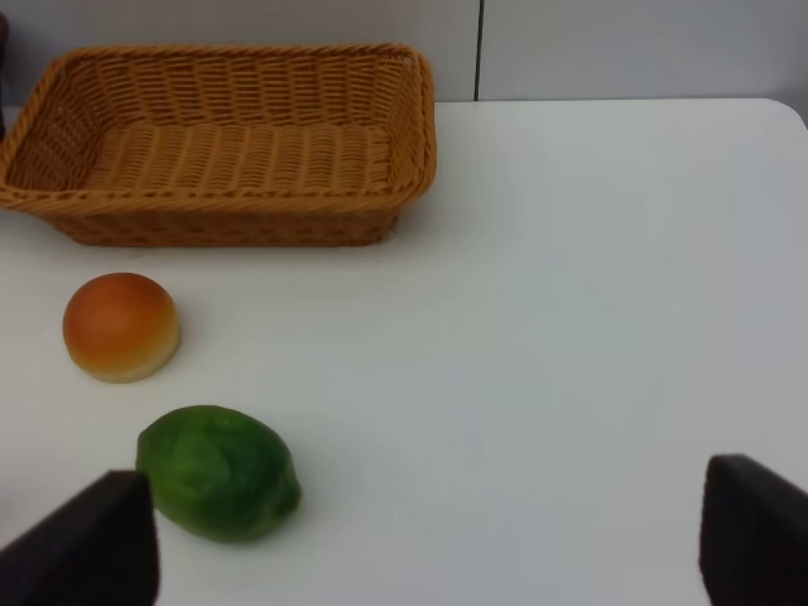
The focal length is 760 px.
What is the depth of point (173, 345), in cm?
47.0
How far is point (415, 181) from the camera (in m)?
0.483
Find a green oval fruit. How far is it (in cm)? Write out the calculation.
Location: (220, 472)
Edge pixels: (187, 408), (252, 539)
Size in pixels = sqrt((252 - 187)^2 + (539 - 408)^2) = 146 px
True size ≈ 7.2 cm
Depth = focal length * true size / size in pixels = 760 * 7.2 / 146 = 37.5 cm
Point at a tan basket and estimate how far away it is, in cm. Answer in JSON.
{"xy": [139, 145], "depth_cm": 60.4}
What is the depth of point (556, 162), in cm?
60.2
